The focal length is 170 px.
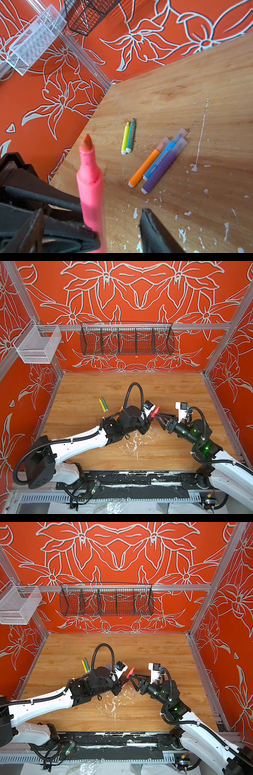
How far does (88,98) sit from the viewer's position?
34.65 inches

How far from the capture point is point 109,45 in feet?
2.43

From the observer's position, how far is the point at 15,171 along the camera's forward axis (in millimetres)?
136

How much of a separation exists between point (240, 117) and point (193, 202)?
168 millimetres

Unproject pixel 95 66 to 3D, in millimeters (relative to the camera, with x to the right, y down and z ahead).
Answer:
(-168, -302, 876)

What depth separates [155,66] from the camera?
0.73 m

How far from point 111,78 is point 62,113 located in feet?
1.05

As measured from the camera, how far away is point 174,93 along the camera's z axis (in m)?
0.52

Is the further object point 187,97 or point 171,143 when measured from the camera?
point 187,97

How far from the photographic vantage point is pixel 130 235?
13.16 inches

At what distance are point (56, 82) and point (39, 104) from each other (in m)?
0.13

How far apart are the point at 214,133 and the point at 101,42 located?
23.55 inches

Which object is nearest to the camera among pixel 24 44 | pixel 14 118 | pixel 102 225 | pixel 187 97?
pixel 102 225

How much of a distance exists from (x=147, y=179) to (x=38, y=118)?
0.57 metres

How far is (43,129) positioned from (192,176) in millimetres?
629

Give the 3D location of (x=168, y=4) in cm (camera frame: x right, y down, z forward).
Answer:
(12.1, -34.1, 52.8)

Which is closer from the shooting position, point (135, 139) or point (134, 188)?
point (134, 188)

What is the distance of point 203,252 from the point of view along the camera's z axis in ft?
0.85

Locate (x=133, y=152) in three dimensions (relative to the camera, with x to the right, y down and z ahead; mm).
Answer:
(15, 65, 471)

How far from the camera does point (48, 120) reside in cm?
73.3

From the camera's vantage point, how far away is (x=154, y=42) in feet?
2.11

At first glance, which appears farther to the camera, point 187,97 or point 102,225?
point 187,97

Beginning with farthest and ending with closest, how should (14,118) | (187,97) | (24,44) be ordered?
(14,118) → (24,44) → (187,97)
